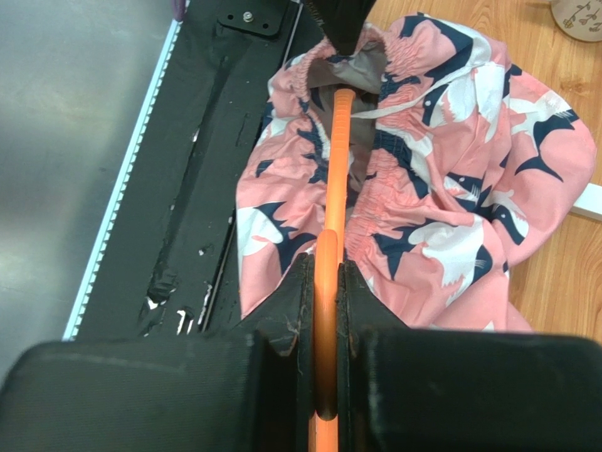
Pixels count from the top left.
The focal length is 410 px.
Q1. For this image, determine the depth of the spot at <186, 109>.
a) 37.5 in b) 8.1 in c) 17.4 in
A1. c)

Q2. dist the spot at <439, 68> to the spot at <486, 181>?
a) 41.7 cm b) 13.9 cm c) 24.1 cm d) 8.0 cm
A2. b)

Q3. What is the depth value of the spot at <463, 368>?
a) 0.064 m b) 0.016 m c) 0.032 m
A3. c)

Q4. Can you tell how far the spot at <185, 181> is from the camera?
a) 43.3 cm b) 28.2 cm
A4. a)

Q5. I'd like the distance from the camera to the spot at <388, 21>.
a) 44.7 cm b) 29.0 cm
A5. a)

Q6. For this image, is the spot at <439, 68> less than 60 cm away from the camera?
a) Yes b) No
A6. a)

